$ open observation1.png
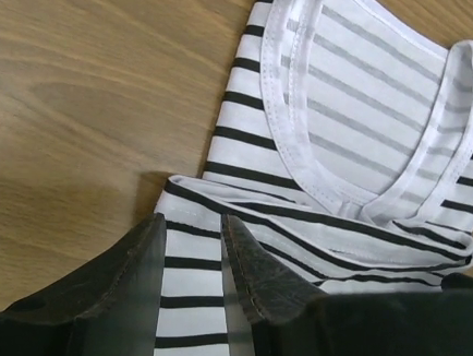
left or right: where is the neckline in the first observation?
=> right
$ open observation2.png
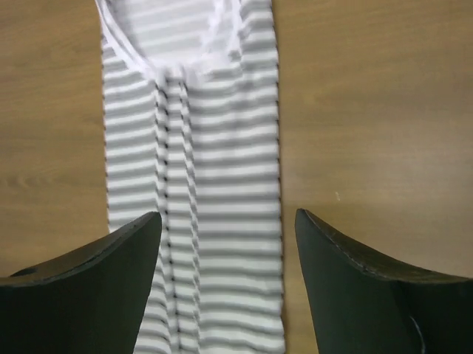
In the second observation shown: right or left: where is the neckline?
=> left
